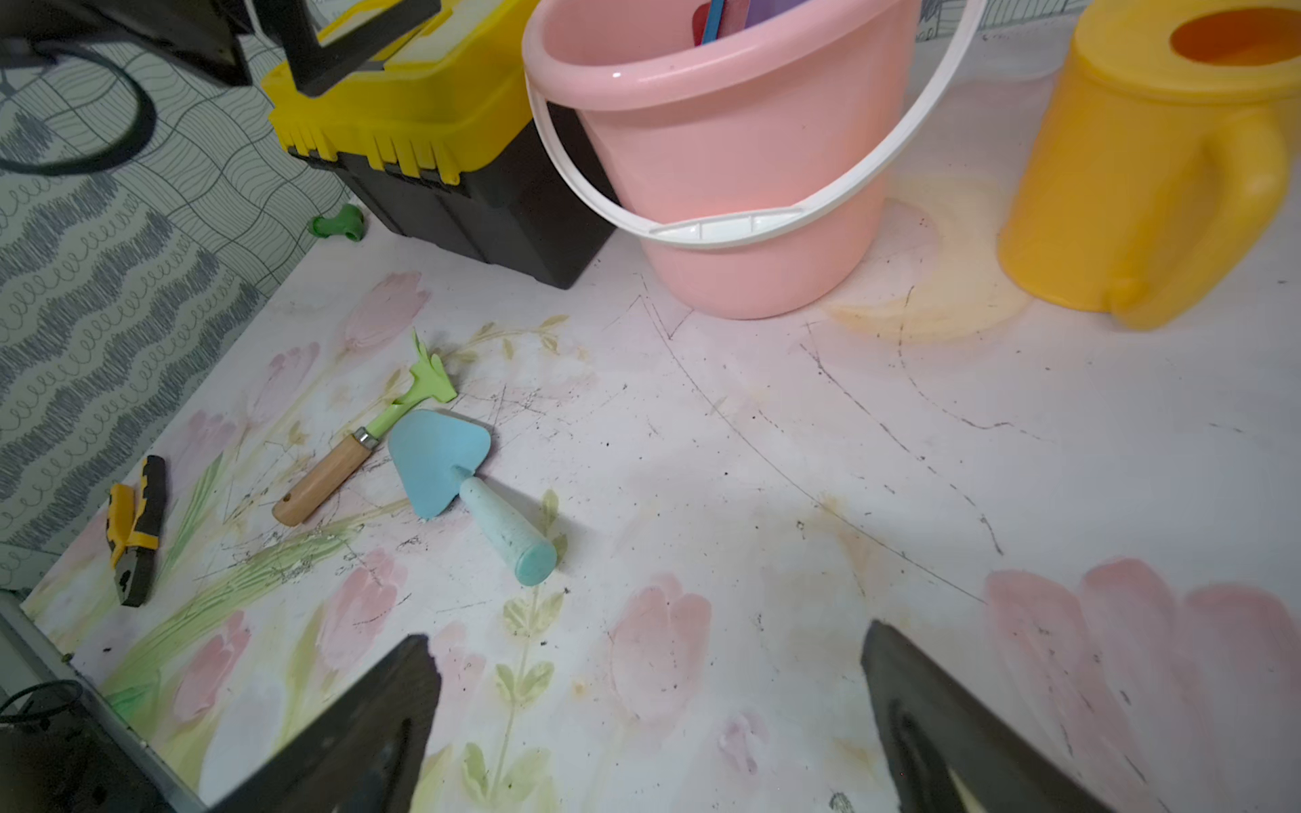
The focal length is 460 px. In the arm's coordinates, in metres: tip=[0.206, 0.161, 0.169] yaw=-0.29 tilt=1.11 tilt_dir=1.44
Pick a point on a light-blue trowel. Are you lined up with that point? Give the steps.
Light-blue trowel: at (439, 459)
Where the gripper would land if lowered vertically: (746, 710)
Offset right in the picture ≈ -0.217 m
Offset up in the picture ≈ 0.156 m
Picture right, in the arm's axes = (cos(yaw), sin(yaw)) = (cos(-0.29), sin(-0.29)) = (0.958, -0.286)
Picture up, in the arm's axes = (-sin(yaw), cos(yaw)) = (0.286, 0.958)
Move = offset right × picture right + offset up × picture up = -0.217 × (0.958, -0.286) + 0.156 × (0.286, 0.958) = (-0.163, 0.212) m
New position = tip + move = (0.206, 0.161) + (-0.163, 0.212) = (0.043, 0.373) m
Distance to move = √((-0.163)² + 0.212²) = 0.267 m
Lined up (within 0.02 m)? 0.267 ≥ 0.02, so no
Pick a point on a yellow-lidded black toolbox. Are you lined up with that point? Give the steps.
Yellow-lidded black toolbox: at (423, 92)
Where the gripper would land if lowered vertically: (746, 710)
Offset right in the picture ≈ -0.142 m
Offset up in the picture ≈ 0.299 m
Picture right, in the arm's axes = (cos(yaw), sin(yaw)) = (cos(-0.29), sin(-0.29)) = (0.958, -0.286)
Picture up, in the arm's axes = (-sin(yaw), cos(yaw)) = (0.286, 0.958)
Move = offset right × picture right + offset up × picture up = -0.142 × (0.958, -0.286) + 0.299 × (0.286, 0.958) = (-0.051, 0.327) m
New position = tip + move = (0.206, 0.161) + (-0.051, 0.327) = (0.155, 0.488) m
Distance to move = √((-0.051)² + 0.327²) = 0.331 m
Lined up (within 0.02 m)? 0.331 ≥ 0.02, so no
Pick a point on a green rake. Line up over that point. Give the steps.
Green rake: at (430, 381)
Where the gripper would land if lowered vertically: (746, 710)
Offset right in the picture ≈ -0.250 m
Offset up in the picture ≈ 0.233 m
Picture right, in the arm's axes = (cos(yaw), sin(yaw)) = (cos(-0.29), sin(-0.29)) = (0.958, -0.286)
Picture up, in the arm's axes = (-sin(yaw), cos(yaw)) = (0.286, 0.958)
Move = offset right × picture right + offset up × picture up = -0.250 × (0.958, -0.286) + 0.233 × (0.286, 0.958) = (-0.173, 0.295) m
New position = tip + move = (0.206, 0.161) + (-0.173, 0.295) = (0.033, 0.456) m
Distance to move = √((-0.173)² + 0.295²) = 0.342 m
Already lined up (within 0.02 m)? 0.342 ≥ 0.02, so no
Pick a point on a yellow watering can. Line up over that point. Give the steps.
Yellow watering can: at (1127, 183)
Where the gripper would land if lowered vertically: (746, 710)
Offset right in the picture ≈ 0.205 m
Offset up in the picture ≈ 0.181 m
Picture right, in the arm's axes = (cos(yaw), sin(yaw)) = (cos(-0.29), sin(-0.29)) = (0.958, -0.286)
Picture up, in the arm's axes = (-sin(yaw), cos(yaw)) = (0.286, 0.958)
Move = offset right × picture right + offset up × picture up = 0.205 × (0.958, -0.286) + 0.181 × (0.286, 0.958) = (0.248, 0.115) m
New position = tip + move = (0.206, 0.161) + (0.248, 0.115) = (0.454, 0.276) m
Distance to move = √(0.248² + 0.115²) = 0.273 m
Already lined up (within 0.02 m)? 0.273 ≥ 0.02, so no
